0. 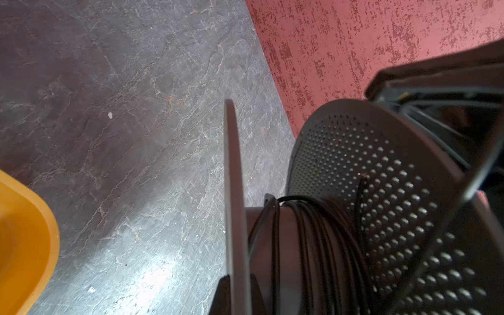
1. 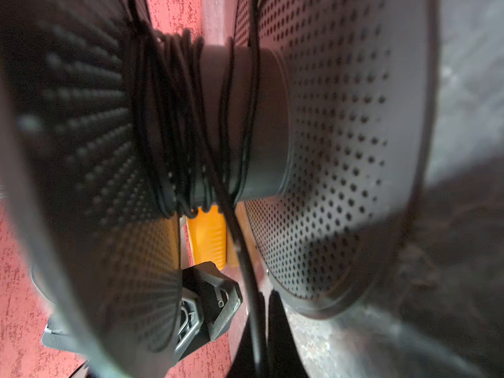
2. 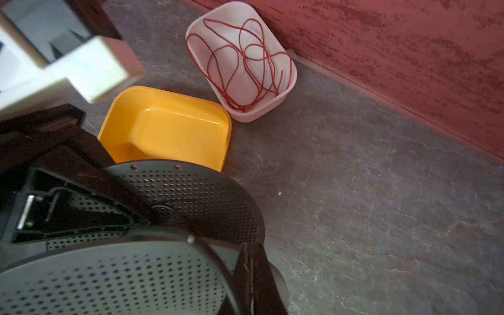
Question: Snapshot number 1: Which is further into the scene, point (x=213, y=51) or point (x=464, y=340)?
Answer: The more distant is point (x=213, y=51).

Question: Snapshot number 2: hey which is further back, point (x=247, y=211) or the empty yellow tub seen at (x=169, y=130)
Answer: Farther: the empty yellow tub seen at (x=169, y=130)

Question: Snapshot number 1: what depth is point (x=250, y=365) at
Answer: The depth is 6.2 centimetres.

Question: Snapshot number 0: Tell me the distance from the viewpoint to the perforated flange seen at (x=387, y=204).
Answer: About 9.7 centimetres from the camera.

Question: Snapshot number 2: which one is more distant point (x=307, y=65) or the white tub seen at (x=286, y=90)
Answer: It would be point (x=307, y=65).

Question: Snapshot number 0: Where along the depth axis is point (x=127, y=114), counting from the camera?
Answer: 28.2 centimetres from the camera.

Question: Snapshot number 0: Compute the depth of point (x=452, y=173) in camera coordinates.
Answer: Approximately 7.2 centimetres.

